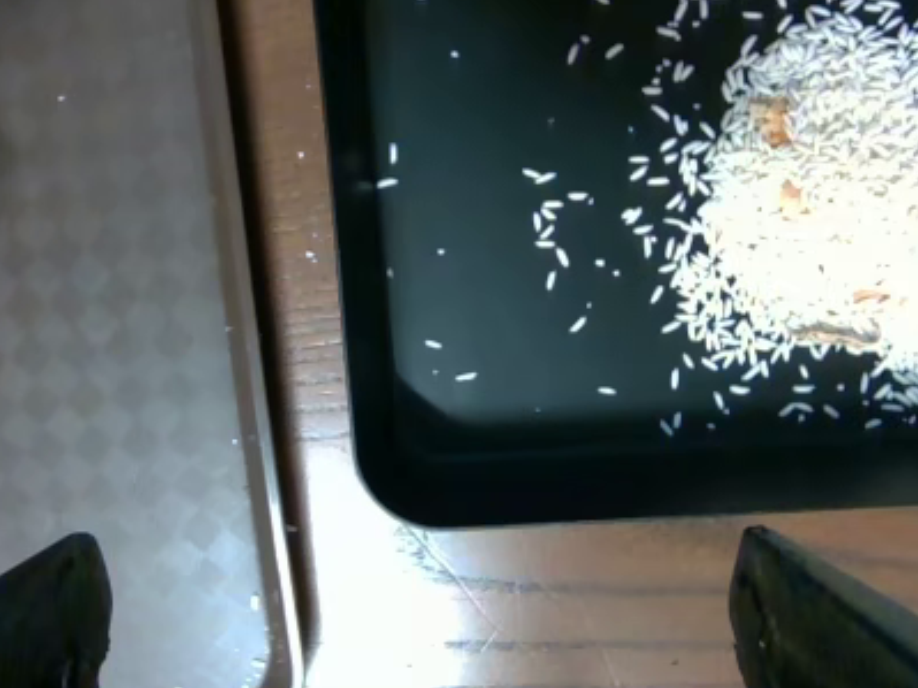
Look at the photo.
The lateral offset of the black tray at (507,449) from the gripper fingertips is 3.5 cm right.
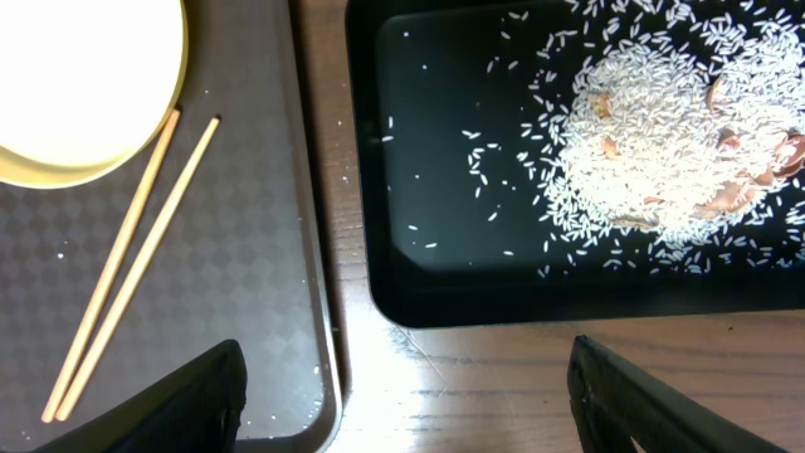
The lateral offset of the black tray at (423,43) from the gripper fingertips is 1.3 cm right.
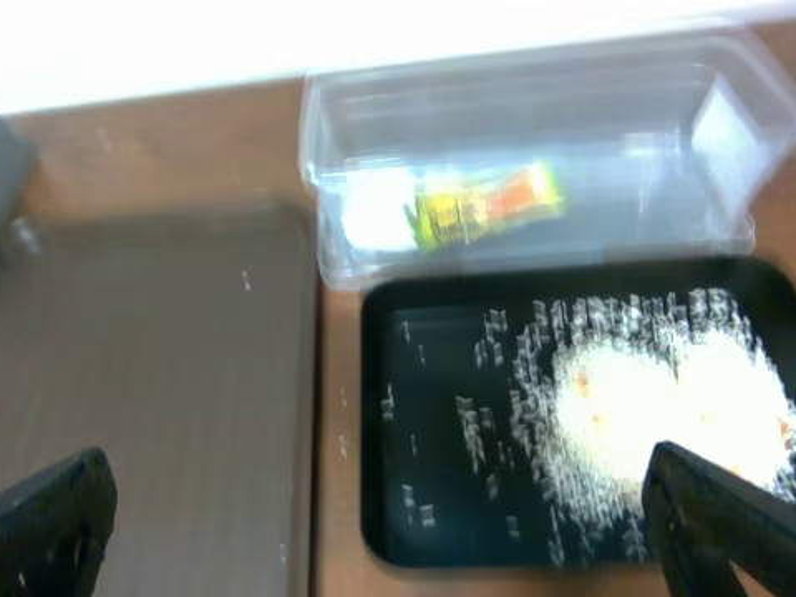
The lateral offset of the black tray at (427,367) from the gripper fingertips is 3.8 cm right.
